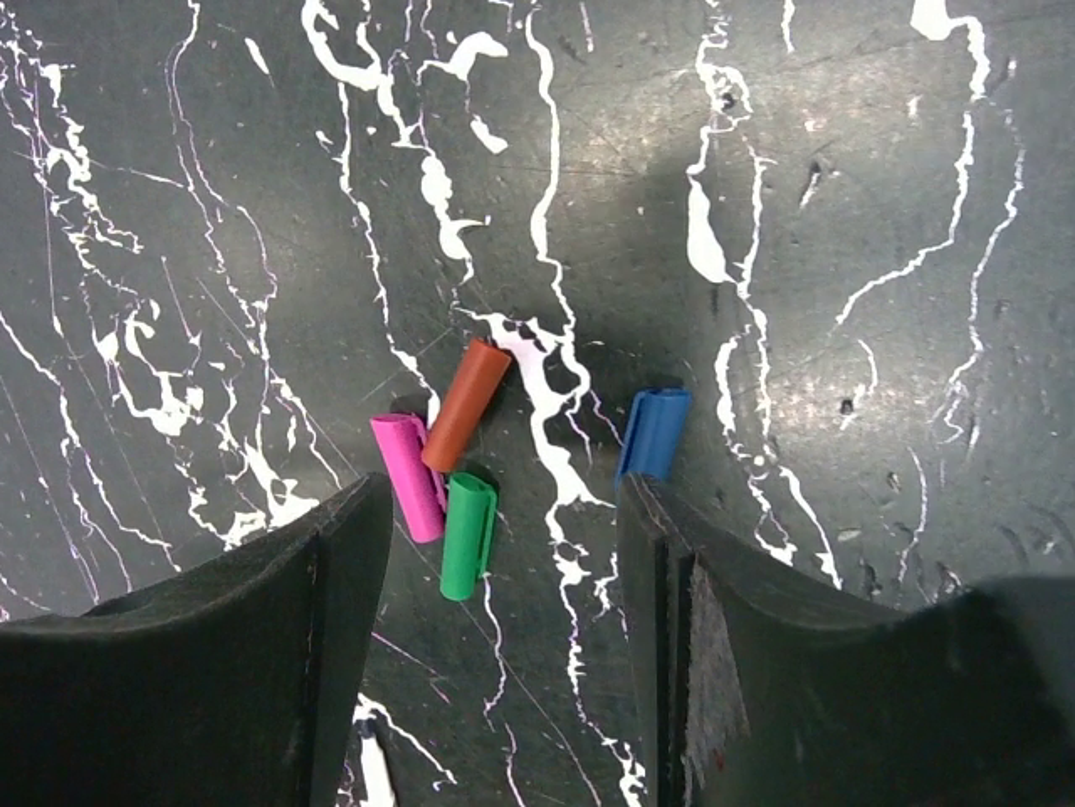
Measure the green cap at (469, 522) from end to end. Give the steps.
Real size ≈ 4.2 cm
Endpoints: (464, 600), (474, 471)
Size in the image = √((474 - 464)² + (600 - 471)²) = 129 px
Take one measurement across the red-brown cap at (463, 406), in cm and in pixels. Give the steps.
Real size ≈ 1.1 cm
Endpoints: (445, 397), (480, 416)
Size in the image = √((480 - 445)² + (416 - 397)²) = 40 px
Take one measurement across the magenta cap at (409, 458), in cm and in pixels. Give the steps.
Real size ≈ 4.2 cm
Endpoints: (394, 413), (437, 541)
Size in the image = √((437 - 394)² + (541 - 413)²) = 135 px
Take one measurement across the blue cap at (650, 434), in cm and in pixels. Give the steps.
Real size ≈ 1.6 cm
Endpoints: (626, 428), (680, 442)
Size in the image = √((680 - 626)² + (442 - 428)²) = 56 px
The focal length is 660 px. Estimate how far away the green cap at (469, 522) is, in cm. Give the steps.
Depth = focal length · real size / size in the image = 660 · 4.2 / 129 = 21.5 cm
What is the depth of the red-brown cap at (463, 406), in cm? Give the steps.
Depth = focal length · real size / size in the image = 660 · 1.1 / 40 = 18.2 cm
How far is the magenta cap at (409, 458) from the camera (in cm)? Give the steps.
Depth = focal length · real size / size in the image = 660 · 4.2 / 135 = 20.5 cm
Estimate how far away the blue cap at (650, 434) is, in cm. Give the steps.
Depth = focal length · real size / size in the image = 660 · 1.6 / 56 = 18.9 cm
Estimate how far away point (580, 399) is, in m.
0.194
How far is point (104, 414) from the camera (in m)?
0.227
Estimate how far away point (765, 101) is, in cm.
16.2
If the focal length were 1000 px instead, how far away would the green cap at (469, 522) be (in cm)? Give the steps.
Depth = focal length · real size / size in the image = 1000 · 4.2 / 129 = 32.6 cm
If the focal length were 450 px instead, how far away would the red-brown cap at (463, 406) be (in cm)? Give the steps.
Depth = focal length · real size / size in the image = 450 · 1.1 / 40 = 12.4 cm
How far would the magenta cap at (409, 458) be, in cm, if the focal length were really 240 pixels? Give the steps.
Depth = focal length · real size / size in the image = 240 · 4.2 / 135 = 7.5 cm
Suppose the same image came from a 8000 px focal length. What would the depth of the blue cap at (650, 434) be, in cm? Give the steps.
Depth = focal length · real size / size in the image = 8000 · 1.6 / 56 = 228.6 cm
